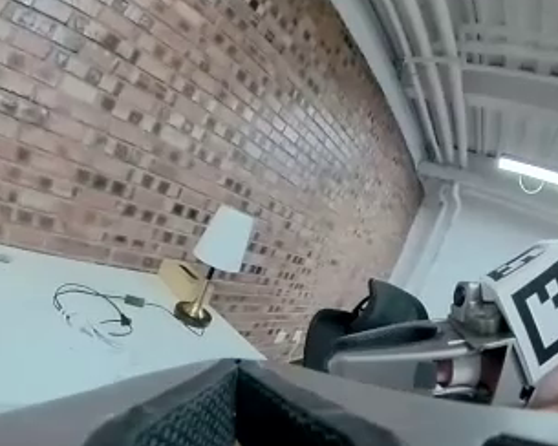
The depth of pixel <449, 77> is 1.73 metres.
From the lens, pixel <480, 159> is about 2.90 metres away.
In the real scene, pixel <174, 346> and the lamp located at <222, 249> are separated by 0.30 metres, point to point.
